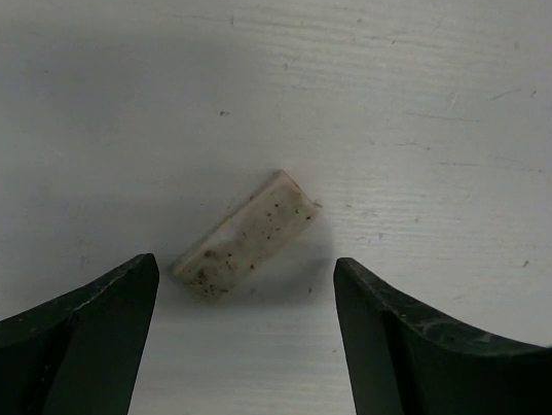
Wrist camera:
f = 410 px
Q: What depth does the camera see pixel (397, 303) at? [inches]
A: Maybe 3.8 in.
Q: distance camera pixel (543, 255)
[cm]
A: It's roughly 17.1 cm from the lens.
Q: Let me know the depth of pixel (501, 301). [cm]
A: Estimated at 17.6 cm.
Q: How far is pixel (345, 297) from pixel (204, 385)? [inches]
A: My estimate is 3.3 in.
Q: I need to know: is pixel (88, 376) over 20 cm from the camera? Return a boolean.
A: false
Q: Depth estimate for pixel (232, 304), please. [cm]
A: The depth is 16.1 cm.
